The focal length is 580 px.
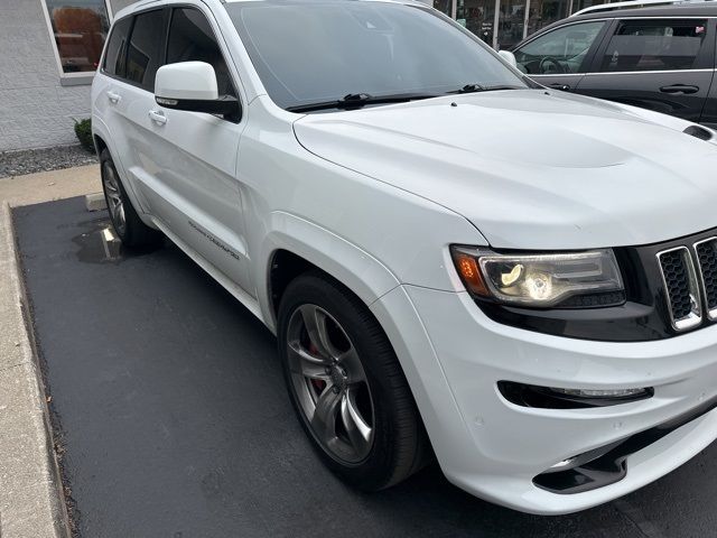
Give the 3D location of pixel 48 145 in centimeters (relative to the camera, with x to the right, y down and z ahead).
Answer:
(-464, -185, 869)

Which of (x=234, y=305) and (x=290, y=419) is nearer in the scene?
(x=290, y=419)

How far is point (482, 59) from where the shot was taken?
3303 mm

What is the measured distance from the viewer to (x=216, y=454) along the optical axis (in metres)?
2.57

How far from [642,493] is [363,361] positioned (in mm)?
1276

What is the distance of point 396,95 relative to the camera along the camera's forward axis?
266 cm

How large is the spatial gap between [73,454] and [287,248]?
4.64 feet

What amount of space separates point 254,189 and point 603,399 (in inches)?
60.3

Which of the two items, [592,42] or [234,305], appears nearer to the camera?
[234,305]

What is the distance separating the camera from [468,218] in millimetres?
1604

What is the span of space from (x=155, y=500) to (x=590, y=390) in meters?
1.74

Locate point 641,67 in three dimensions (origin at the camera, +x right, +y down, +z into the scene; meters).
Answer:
(2.44, -1.73, 5.00)

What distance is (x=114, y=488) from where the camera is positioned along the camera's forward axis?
94.3 inches

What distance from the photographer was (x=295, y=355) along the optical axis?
2449mm

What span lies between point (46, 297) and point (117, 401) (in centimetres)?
167

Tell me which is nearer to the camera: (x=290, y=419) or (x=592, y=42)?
(x=290, y=419)

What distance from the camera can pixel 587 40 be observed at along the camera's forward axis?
5363mm

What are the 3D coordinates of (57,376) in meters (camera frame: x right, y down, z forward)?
(-1.66, 0.59, 3.20)

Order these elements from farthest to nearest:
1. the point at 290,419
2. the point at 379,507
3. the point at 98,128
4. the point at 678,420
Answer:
the point at 98,128 → the point at 290,419 → the point at 379,507 → the point at 678,420

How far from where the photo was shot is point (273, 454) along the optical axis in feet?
8.39

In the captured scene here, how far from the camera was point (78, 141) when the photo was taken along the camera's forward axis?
8.92 m

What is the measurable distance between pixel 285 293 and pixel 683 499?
1.74 m

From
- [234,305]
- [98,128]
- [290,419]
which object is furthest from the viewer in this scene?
[98,128]
